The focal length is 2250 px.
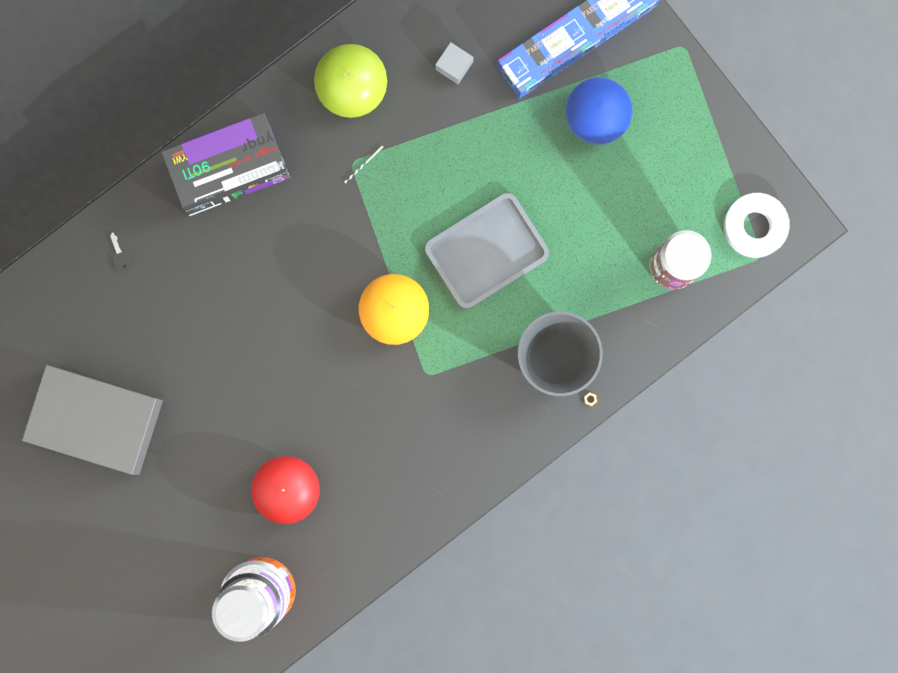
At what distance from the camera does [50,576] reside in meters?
2.486

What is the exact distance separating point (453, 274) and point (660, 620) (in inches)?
33.24

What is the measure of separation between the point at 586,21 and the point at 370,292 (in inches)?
15.19

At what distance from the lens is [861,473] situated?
3.162 metres

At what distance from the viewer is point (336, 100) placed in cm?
245.8

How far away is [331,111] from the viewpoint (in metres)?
2.484

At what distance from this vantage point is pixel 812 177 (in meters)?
3.188

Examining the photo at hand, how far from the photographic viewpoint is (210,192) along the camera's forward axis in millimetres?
2431

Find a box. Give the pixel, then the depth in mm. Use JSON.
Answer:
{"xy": [92, 420], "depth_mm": 2436}

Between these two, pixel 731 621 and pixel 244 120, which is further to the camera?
pixel 731 621

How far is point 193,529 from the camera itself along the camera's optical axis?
2.491 metres

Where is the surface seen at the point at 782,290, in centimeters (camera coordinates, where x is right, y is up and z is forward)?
(47.2, 6.5, 317.7)

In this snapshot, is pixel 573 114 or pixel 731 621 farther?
pixel 731 621

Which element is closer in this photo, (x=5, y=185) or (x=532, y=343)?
(x=532, y=343)

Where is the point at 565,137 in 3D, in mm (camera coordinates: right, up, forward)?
(131, 223, 2521)

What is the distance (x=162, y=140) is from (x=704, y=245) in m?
1.042

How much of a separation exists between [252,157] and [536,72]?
32.9 cm

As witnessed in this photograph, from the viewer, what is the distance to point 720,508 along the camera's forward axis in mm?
3158
